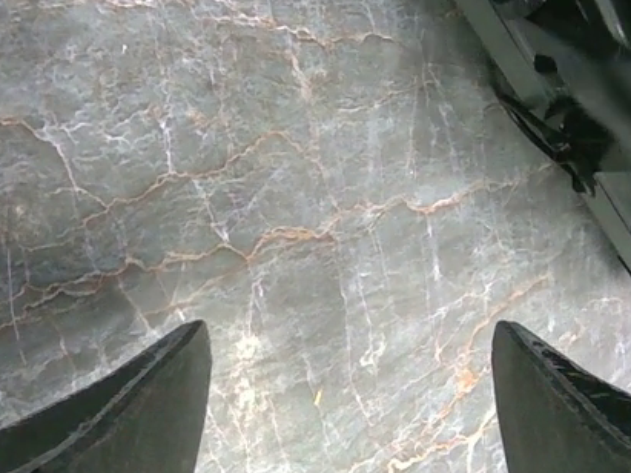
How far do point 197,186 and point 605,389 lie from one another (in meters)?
0.104

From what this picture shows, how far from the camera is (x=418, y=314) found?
0.739ft

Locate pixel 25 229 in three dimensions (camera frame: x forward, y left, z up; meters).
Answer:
(0.138, 0.058, 0.001)

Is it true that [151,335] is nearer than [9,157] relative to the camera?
No

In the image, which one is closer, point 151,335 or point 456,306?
point 151,335

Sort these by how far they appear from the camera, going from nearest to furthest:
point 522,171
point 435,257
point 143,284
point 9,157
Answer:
point 9,157
point 143,284
point 435,257
point 522,171

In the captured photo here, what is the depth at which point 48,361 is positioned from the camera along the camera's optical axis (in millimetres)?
143

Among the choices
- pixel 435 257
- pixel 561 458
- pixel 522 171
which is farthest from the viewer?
pixel 522 171

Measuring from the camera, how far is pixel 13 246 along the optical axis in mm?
136

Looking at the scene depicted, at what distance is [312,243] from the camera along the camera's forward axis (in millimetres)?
190

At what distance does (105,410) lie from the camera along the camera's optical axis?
9.5 cm

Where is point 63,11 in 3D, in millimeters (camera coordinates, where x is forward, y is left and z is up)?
(139, 51, 45)

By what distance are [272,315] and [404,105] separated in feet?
0.261

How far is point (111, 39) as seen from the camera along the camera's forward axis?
146 mm

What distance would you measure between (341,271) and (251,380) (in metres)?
0.042

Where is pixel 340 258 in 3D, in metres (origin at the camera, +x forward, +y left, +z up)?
(0.198, -0.008, -0.007)

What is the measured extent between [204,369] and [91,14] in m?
0.078

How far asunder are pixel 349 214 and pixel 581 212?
0.150m

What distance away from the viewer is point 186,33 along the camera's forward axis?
15.7 cm

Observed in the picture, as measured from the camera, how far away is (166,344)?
0.127 m

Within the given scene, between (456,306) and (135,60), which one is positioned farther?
(456,306)

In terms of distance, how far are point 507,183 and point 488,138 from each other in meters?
0.022

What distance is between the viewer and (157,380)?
10.9cm
